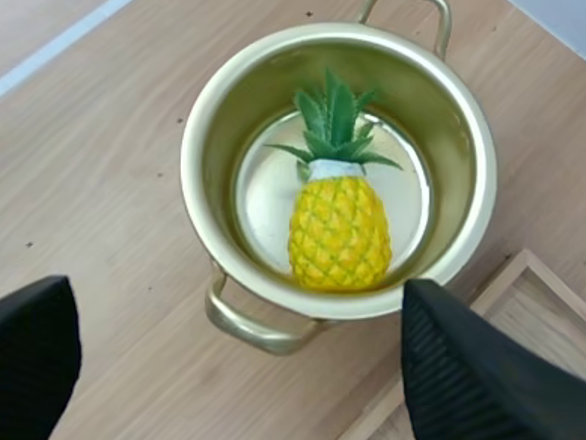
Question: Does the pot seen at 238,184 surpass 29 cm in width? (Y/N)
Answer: N

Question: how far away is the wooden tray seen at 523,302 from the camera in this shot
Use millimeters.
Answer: 340 mm

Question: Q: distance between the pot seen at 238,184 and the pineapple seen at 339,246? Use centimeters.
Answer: 9.0 cm

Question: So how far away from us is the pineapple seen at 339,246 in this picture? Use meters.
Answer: 0.302 m

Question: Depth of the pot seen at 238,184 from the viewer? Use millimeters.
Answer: 365 mm

